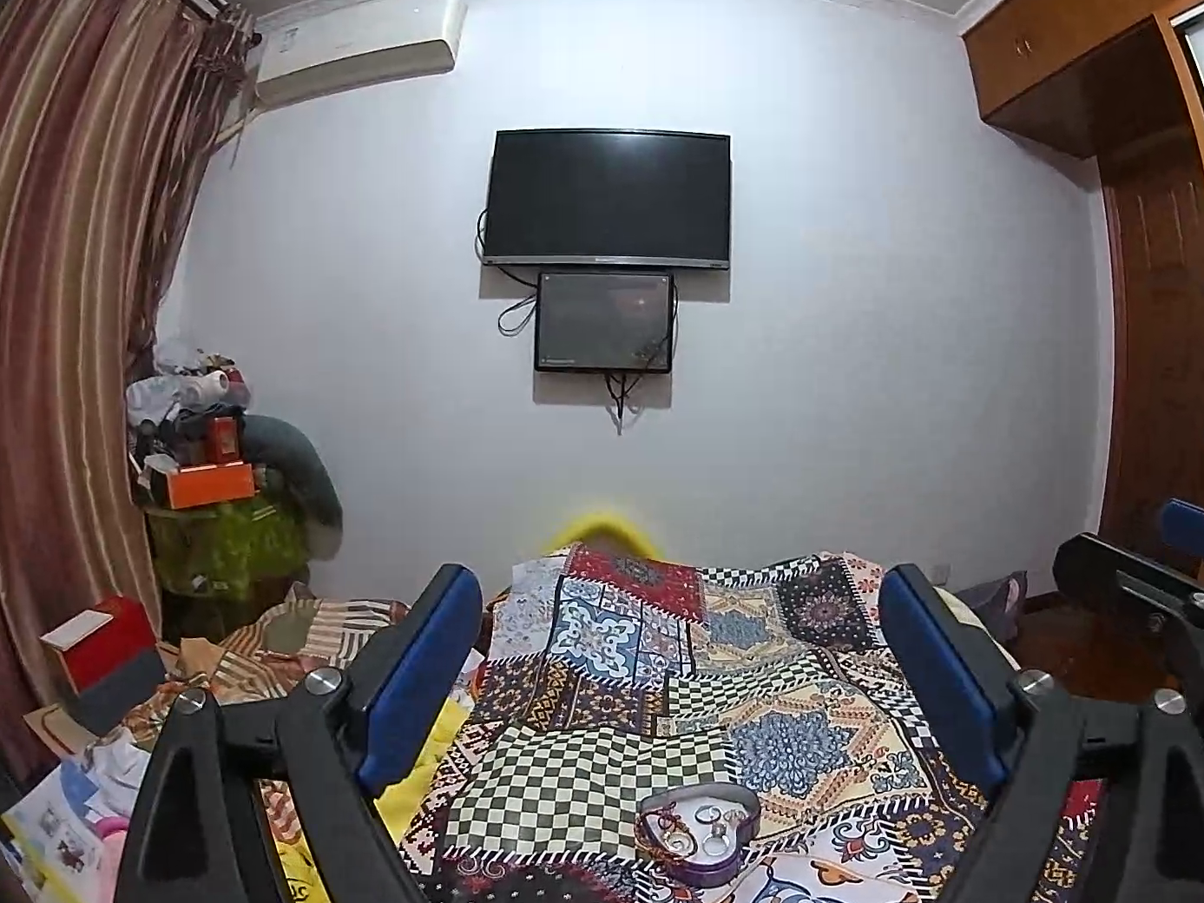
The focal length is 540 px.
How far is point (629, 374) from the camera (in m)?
1.58
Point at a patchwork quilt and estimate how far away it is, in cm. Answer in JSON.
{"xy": [680, 699], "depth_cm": 61.9}
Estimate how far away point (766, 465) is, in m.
1.67
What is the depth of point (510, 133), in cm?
141.0
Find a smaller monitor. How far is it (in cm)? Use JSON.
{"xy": [606, 320], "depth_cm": 149.2}
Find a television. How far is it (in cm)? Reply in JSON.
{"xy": [608, 197], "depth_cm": 146.8}
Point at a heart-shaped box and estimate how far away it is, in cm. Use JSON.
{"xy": [697, 833], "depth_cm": 34.2}
